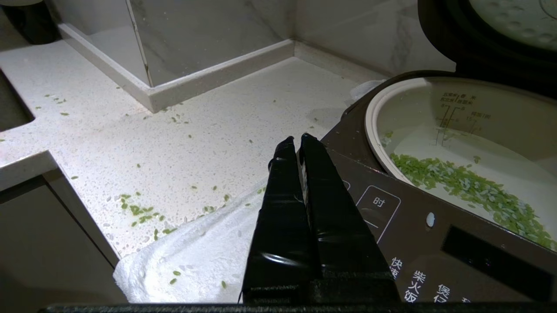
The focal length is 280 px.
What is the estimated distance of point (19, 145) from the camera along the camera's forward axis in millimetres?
470

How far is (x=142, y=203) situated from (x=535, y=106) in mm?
496

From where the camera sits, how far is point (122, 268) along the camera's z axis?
0.323 metres

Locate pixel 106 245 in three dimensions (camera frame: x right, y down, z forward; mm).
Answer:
(-222, 109, 364)

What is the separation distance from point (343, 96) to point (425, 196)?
51.2 cm

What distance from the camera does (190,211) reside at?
1.278ft

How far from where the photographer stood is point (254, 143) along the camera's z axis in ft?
1.644

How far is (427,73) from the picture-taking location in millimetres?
350

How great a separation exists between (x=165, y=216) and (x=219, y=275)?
12.0 cm

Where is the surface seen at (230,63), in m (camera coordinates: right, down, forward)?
(-0.111, -0.223, 0.645)

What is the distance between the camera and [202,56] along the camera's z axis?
59.1 centimetres

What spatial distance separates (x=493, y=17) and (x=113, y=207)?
51.1 cm

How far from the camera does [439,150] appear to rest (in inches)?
14.86

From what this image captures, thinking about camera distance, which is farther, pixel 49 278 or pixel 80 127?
pixel 49 278

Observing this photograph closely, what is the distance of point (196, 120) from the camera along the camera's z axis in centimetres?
54.5

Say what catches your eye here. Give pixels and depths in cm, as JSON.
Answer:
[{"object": "counter", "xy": [182, 130], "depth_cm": 52.0}]

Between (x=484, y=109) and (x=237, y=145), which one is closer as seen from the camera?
(x=484, y=109)

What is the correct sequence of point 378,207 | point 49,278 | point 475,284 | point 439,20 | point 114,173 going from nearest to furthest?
point 475,284, point 378,207, point 439,20, point 114,173, point 49,278
